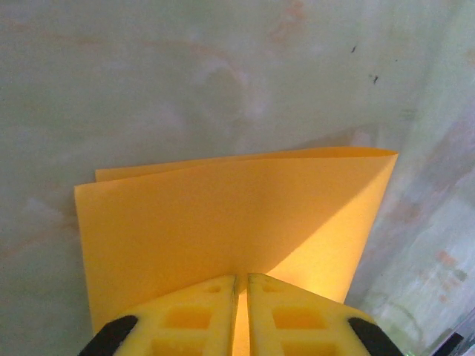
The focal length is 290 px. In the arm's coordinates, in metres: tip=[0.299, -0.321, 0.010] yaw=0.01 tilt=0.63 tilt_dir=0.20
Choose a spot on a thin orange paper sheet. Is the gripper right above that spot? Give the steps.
Thin orange paper sheet: pixel (286, 215)
Spot straight below the gripper: (240, 268)
Gap right in the image ≈ 0.013 m
Gap up in the image ≈ 0.018 m
Image right, in the arm's axes = (cos(yaw), sin(yaw)) = (cos(0.01), sin(0.01)) = (1.000, 0.010)
Image up, in the arm's axes = (-sin(yaw), cos(yaw)) = (-0.010, 1.000)
Move = gap right × image right + gap up × image up = 0.013 × (1.000, 0.010) + 0.018 × (-0.010, 1.000) = (0.013, 0.018) m
Goal = tip + move = (0.299, -0.321) + (0.013, 0.018) = (0.312, -0.303) m
Distance to move = √(0.013² + 0.018²) = 0.022 m
Lined up (within 0.02 m)? 0.022 ≥ 0.02, so no
